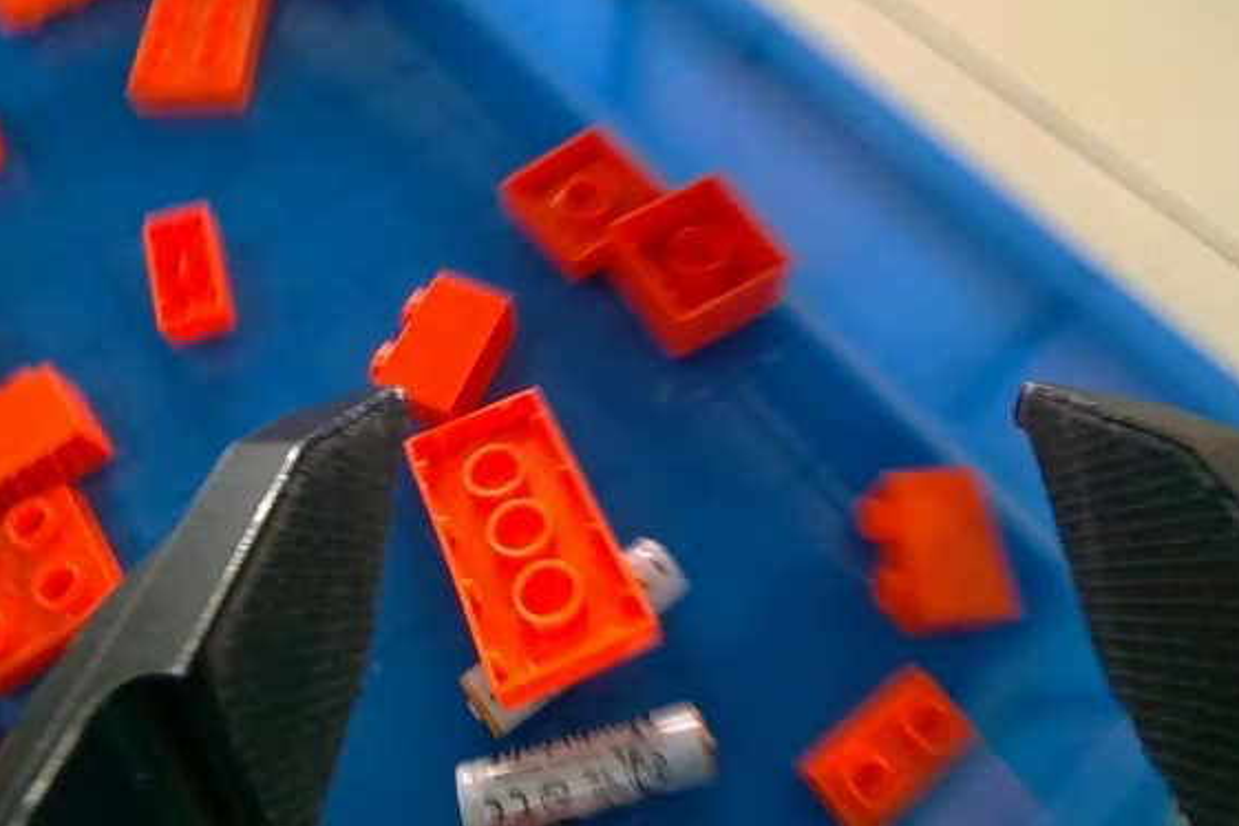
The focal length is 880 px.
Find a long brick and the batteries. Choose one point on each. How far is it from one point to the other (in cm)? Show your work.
Long brick: at (520, 539), depth: about 16.9 cm
Batteries: at (579, 776), depth: about 15.5 cm
Difference in the image plane: about 4.1 cm
Depth difference = 16.9 - 15.5 = 1.4 cm
Distance = sqrt(difference in the image plane^2 + depth difference^2) = sqrt(4.1^2 + 1.4^2) = 4.3 cm
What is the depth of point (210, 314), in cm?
20.1
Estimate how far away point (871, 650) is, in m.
0.17
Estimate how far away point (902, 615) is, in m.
0.17
